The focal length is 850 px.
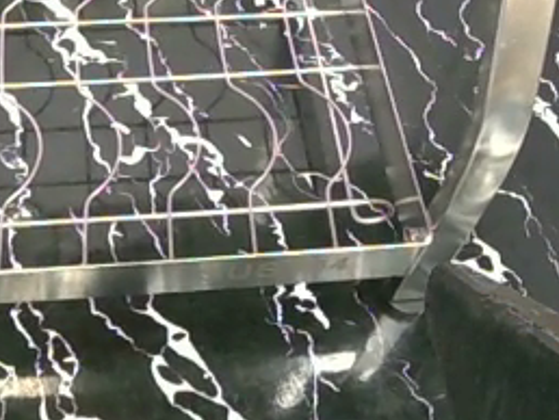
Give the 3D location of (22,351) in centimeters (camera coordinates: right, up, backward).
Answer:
(-12.2, -6.7, -39.5)

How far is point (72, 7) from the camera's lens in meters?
0.51

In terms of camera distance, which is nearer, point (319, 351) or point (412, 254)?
point (412, 254)

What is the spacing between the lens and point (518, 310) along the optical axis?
4.74 inches

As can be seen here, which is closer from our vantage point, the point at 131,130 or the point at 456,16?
the point at 131,130

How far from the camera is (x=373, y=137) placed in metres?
0.49

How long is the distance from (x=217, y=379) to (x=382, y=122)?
0.585 feet

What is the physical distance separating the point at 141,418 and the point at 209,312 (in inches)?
2.43

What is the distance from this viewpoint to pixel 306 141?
478 millimetres

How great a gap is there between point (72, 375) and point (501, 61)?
235mm

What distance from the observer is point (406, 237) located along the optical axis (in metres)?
0.38

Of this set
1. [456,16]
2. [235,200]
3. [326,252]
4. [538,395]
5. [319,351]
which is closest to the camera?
[538,395]

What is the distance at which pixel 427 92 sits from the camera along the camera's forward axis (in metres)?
0.51

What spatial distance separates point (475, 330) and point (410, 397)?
288mm

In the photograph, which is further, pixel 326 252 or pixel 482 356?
pixel 326 252

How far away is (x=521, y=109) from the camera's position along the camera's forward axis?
315 mm

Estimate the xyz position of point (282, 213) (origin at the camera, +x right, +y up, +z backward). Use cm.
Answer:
(0.1, -0.1, -45.2)

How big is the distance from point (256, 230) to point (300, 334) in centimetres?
6.0

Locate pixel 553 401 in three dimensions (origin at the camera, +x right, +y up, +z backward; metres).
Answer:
(0.033, -0.023, -0.106)

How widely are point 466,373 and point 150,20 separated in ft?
1.35

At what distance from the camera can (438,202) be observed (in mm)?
363

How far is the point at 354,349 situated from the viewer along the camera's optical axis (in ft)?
1.38

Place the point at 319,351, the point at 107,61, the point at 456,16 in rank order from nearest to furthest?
the point at 319,351 < the point at 107,61 < the point at 456,16
